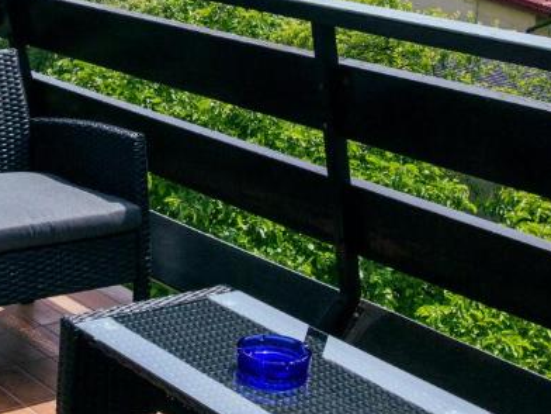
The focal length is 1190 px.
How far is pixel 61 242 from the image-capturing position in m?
3.08

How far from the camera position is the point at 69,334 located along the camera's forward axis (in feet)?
7.88

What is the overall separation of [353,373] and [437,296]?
7940mm

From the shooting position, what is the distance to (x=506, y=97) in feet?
8.40

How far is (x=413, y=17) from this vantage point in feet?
8.55

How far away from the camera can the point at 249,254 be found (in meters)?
3.42

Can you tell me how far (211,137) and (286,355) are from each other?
4.26 feet

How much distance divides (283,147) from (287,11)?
668cm

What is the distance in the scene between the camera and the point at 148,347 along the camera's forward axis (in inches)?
91.6

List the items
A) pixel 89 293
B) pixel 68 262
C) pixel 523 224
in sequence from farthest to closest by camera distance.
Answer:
pixel 523 224, pixel 89 293, pixel 68 262

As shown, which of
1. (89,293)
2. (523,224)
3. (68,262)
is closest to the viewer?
(68,262)

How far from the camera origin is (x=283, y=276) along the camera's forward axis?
329cm

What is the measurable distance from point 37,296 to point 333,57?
988mm

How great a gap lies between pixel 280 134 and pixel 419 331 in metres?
6.49

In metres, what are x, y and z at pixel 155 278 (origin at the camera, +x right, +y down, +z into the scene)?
(-0.38, 0.22, 3.73)

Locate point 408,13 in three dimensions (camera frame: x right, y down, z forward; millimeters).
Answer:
(300, -439, 2707)

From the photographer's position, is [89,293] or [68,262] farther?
[89,293]

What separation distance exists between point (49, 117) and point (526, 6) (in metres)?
23.4

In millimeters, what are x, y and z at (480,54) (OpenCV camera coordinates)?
(414, -312, 2451)

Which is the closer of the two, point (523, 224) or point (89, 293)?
point (89, 293)

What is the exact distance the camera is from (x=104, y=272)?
319cm

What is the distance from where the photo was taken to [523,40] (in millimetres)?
2344
